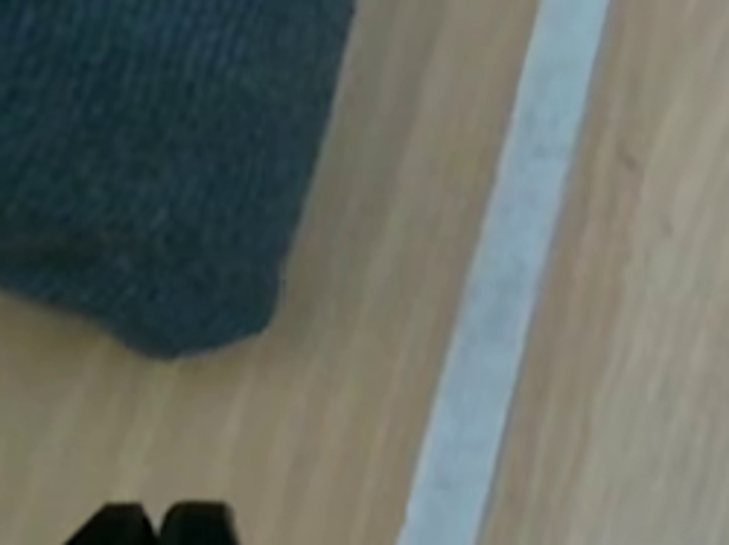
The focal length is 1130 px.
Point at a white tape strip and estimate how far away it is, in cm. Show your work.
Position in the image: (447, 502)
Endpoints: (484, 218), (552, 235)
Size in the image = sqrt((552 - 484)^2 + (235 - 218)^2) = 70 px
Real size ≈ 1.2 cm
Distance from the camera = focal length * real size / size in the image = 1130 * 1.2 / 70 = 19.4 cm
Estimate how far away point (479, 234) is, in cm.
18.9
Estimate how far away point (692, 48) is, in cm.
20.1
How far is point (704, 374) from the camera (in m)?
0.185
